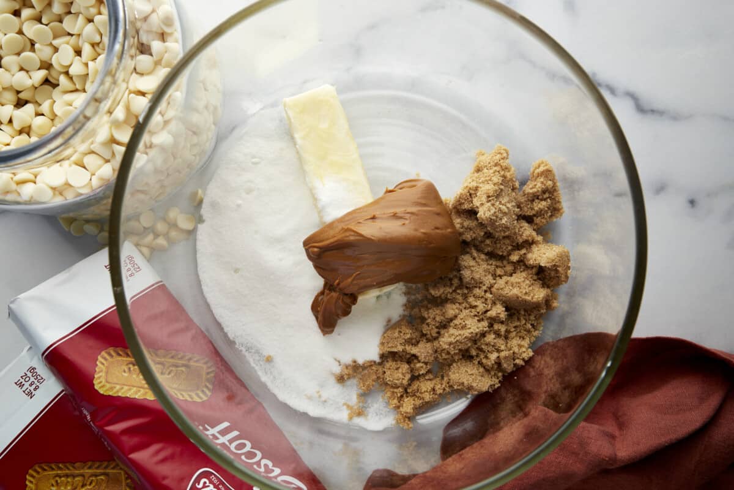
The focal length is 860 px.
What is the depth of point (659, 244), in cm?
50.0
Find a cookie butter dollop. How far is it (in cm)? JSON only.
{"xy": [381, 247], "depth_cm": 44.0}
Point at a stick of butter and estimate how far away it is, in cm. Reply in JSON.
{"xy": [328, 155], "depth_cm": 46.9}
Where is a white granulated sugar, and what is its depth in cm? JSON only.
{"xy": [280, 277], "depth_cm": 47.7}
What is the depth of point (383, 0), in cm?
47.9
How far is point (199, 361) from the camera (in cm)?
47.4
